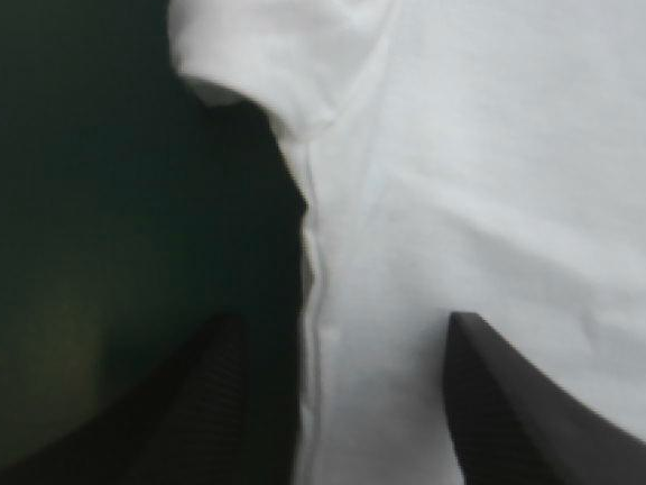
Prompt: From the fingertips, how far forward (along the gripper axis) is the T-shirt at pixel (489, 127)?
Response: 31 millimetres

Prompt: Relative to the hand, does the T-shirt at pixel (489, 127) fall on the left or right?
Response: right

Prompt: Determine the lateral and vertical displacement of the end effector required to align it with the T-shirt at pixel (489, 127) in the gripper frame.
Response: right: 34 millimetres / up: 42 millimetres

